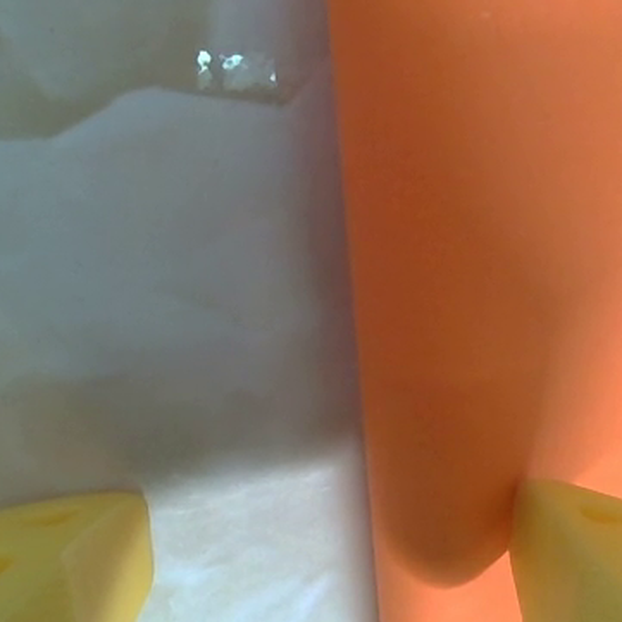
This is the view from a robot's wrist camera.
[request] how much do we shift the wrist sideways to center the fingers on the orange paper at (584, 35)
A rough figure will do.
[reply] right by 3 centimeters
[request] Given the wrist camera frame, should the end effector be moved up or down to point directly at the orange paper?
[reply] up
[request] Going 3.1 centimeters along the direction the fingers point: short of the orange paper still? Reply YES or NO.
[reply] NO
